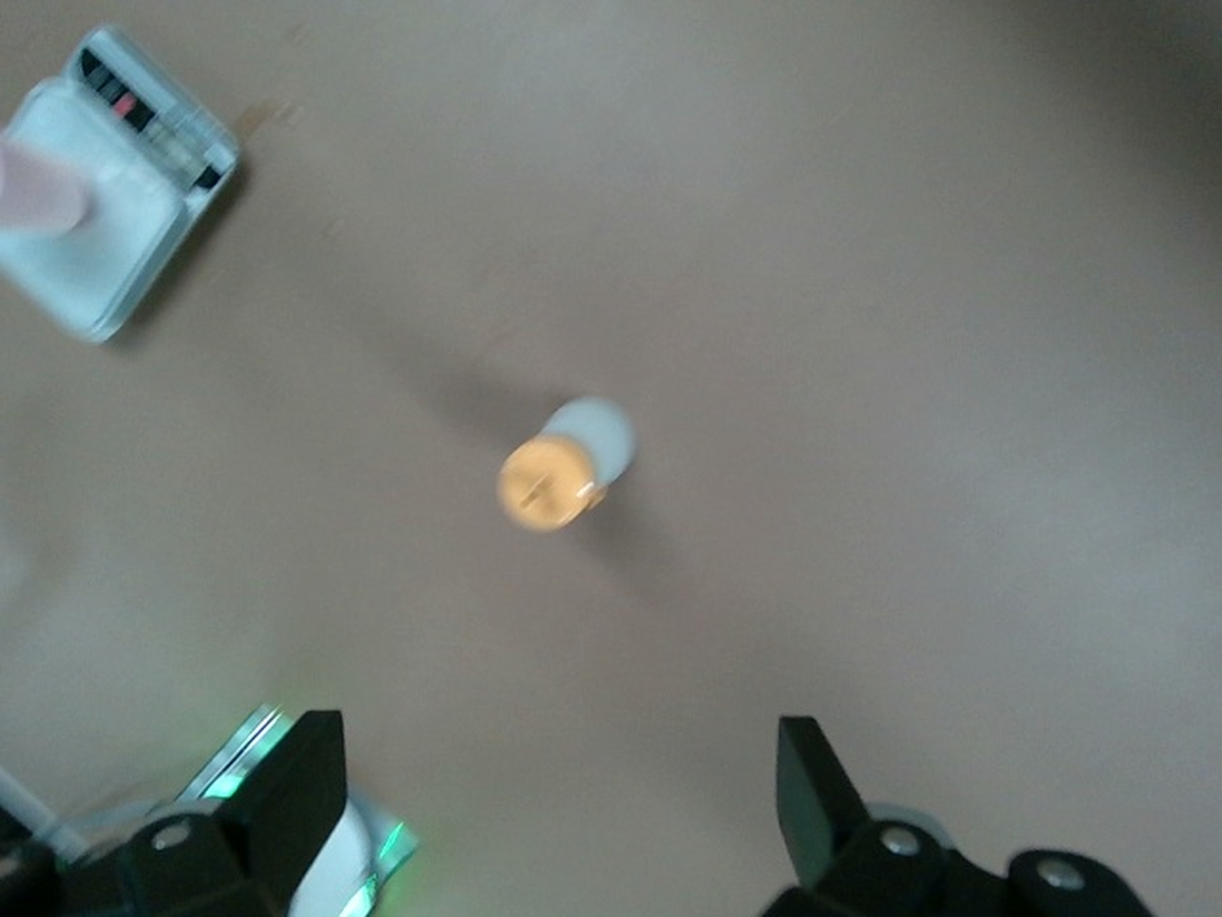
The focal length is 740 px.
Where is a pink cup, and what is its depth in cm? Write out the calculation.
Pixel: (44, 191)
Edge pixels: (44, 155), (44, 232)
Size in the image = 232 - 155 = 77 px
Real size: about 5.3 cm
Distance = focal length * real size / size in the image = 740 * 5.3 / 77 = 50.9 cm
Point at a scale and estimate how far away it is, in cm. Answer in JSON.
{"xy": [155, 153], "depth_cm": 56.7}
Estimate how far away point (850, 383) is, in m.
0.557
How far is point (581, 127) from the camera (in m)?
0.547
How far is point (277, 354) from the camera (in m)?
0.608
